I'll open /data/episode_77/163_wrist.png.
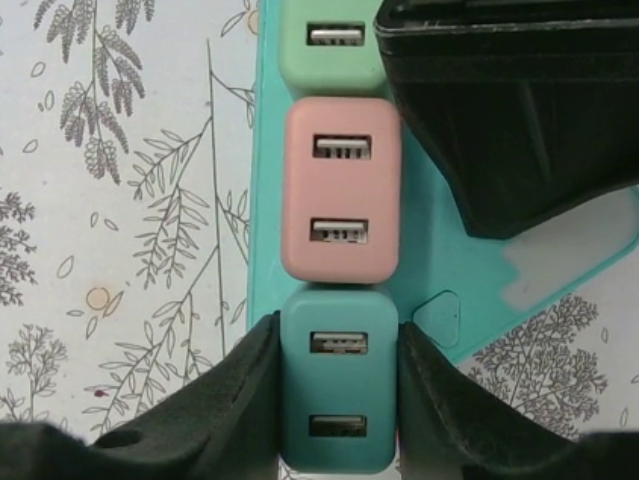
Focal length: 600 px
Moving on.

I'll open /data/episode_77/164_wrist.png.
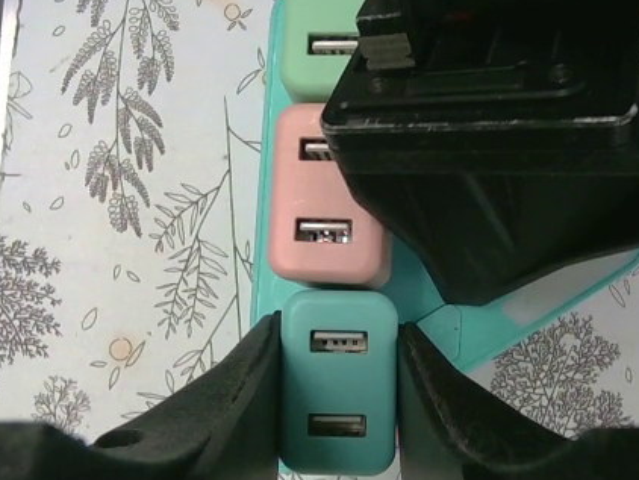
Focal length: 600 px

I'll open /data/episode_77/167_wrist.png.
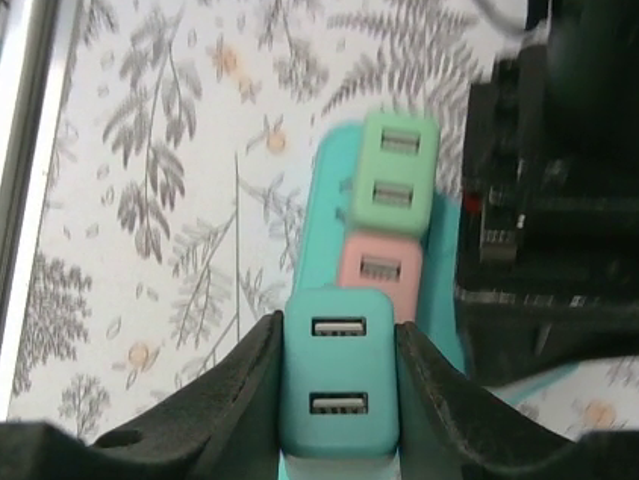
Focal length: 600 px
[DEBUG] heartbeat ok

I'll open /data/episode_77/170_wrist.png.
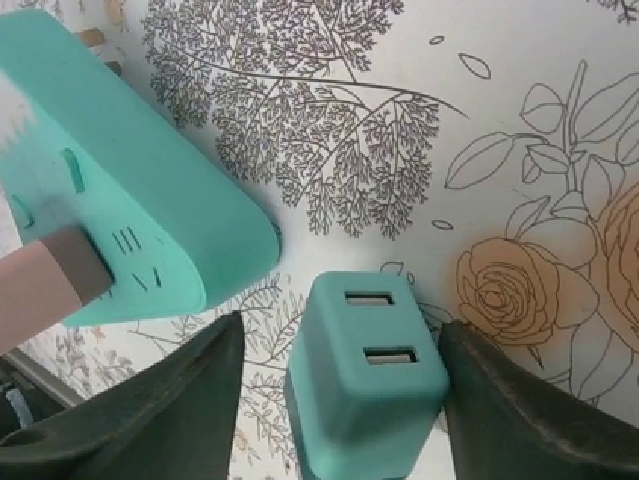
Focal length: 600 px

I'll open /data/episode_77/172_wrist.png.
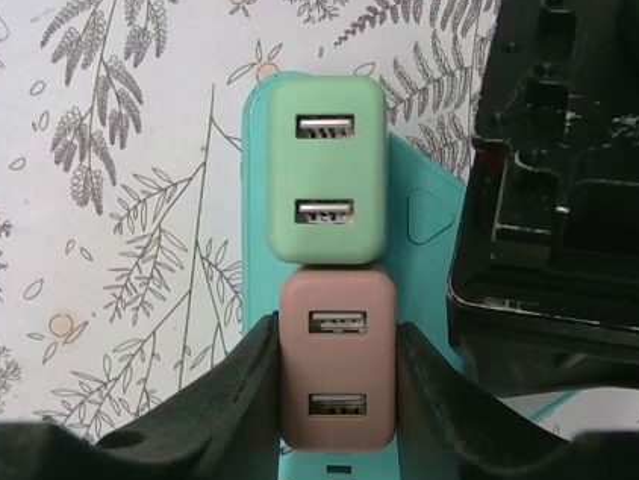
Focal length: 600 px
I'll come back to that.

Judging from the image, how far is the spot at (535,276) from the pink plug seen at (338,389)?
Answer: 5.2 cm.
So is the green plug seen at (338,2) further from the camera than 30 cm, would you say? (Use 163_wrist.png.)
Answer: No.
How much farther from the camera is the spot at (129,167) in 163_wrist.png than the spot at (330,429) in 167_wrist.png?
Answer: 8.4 cm.
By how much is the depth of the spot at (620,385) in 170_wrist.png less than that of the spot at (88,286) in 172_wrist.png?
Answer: 7.9 cm.
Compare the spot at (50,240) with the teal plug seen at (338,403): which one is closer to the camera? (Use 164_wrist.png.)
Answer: The teal plug seen at (338,403).
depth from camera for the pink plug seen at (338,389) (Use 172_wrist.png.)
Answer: 13.0 cm.
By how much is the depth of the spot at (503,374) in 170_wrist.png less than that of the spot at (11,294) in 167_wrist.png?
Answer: 13.6 cm.
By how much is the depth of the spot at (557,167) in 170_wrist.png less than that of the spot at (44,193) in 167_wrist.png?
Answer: 12.8 cm.
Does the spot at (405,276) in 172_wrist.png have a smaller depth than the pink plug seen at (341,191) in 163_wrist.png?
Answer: No.
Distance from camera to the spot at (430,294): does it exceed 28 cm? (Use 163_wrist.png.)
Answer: No.
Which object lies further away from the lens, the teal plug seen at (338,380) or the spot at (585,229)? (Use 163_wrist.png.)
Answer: The spot at (585,229).
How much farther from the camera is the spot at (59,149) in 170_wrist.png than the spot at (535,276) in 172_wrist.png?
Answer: 9.6 cm.
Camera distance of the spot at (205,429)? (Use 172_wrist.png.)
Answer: 7.9 cm.
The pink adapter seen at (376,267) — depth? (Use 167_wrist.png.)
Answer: 18.6 cm.
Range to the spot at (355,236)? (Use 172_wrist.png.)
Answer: 12.7 cm.
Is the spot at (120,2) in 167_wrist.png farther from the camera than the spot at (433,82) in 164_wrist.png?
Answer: Yes.
